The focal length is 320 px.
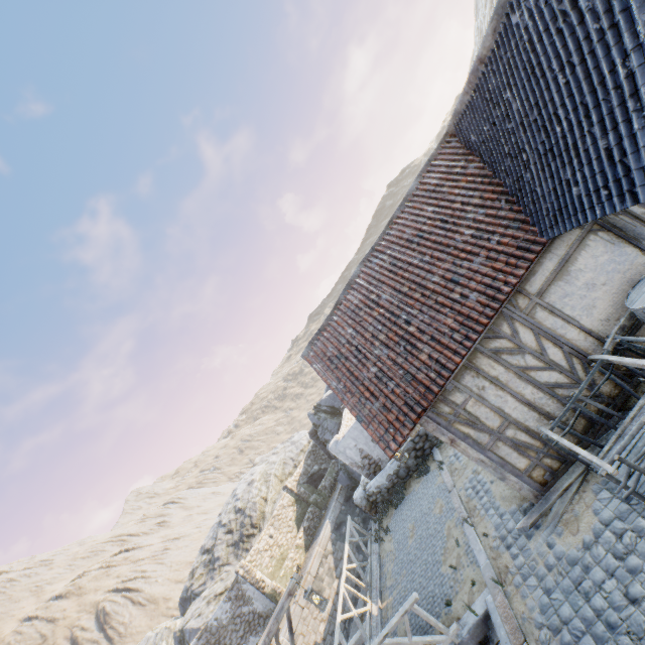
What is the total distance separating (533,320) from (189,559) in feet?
203

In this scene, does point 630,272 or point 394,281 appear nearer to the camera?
point 630,272

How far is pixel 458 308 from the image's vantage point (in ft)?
22.7

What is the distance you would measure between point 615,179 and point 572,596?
20.2 feet

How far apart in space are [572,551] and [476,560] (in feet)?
8.07

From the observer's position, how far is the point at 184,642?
2153 cm

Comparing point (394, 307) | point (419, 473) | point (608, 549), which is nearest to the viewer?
point (608, 549)

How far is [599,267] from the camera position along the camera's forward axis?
620cm

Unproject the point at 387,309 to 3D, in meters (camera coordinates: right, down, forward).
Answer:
(1.69, -0.33, 8.38)

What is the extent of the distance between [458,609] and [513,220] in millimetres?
8331

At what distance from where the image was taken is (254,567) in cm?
1919

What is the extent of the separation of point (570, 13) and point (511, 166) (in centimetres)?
273

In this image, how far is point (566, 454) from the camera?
6426 millimetres

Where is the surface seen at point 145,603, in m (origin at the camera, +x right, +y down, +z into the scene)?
(-23.74, 37.67, 43.28)

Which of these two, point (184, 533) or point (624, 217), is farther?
point (184, 533)

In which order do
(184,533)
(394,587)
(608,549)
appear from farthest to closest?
(184,533) > (394,587) > (608,549)

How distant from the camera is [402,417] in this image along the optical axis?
6.91 meters

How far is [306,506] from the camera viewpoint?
23.5 metres

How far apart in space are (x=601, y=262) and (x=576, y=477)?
4103 millimetres

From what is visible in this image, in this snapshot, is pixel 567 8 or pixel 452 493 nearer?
pixel 567 8

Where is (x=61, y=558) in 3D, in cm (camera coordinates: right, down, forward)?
(-5513, 5001, 6825)

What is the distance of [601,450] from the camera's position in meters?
5.95

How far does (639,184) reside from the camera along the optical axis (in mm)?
3902
